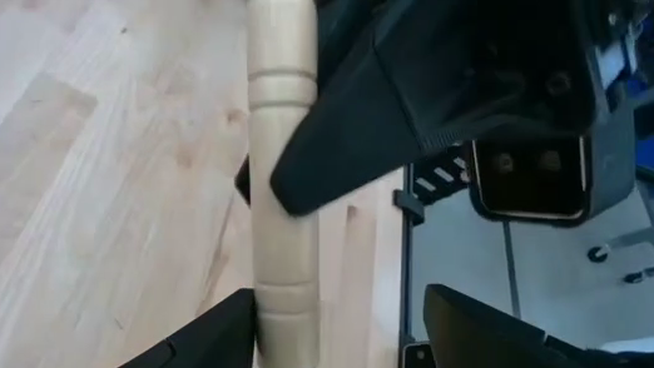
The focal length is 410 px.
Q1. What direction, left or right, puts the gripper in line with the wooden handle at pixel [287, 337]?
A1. left

